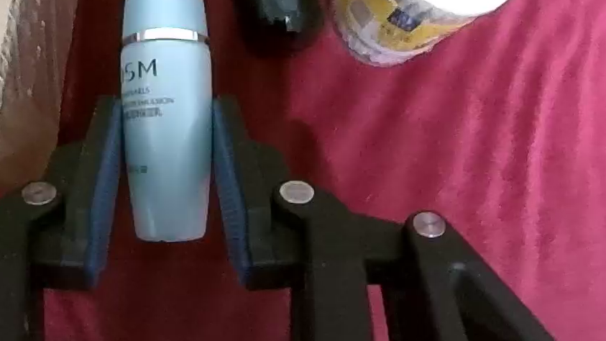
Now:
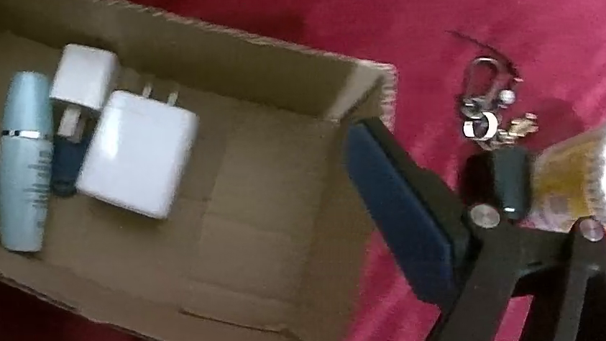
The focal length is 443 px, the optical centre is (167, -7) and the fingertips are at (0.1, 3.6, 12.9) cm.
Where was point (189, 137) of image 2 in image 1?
out of view
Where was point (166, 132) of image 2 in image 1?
out of view
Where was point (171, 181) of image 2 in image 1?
out of view
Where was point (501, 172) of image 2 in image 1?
out of view
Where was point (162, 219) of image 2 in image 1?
out of view
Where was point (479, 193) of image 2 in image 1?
[238, 7]
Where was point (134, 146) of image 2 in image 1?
out of view
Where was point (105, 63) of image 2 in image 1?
out of view
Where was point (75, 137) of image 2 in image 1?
out of view
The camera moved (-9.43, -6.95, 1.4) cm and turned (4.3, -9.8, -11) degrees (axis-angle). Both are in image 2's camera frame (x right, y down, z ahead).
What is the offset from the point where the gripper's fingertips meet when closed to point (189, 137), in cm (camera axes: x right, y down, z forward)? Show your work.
Match in image 1: out of view, so can't triangulate
Depth ~ 19.2 cm
Right of the camera ~ 1.0 cm
Down from the camera ~ 6.5 cm
From the fingertips = (right, down, depth) - fingertips = (1.0, 6.5, 19.2) - (0.1, 3.6, 12.9) = (0.9, 2.9, 6.3) cm
Would closing now pinch that exact spot? no
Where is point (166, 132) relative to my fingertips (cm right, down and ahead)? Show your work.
Match in image 1: out of view, so can't triangulate
Depth ~ 19.0 cm
Right of the camera ~ 0.0 cm
Down from the camera ~ 6.2 cm
From the fingertips = (right, down, depth) - fingertips = (0.0, 6.2, 19.0) - (0.1, 3.6, 12.9) = (-0.1, 2.6, 6.1) cm
Would closing now pinch that exact spot? no
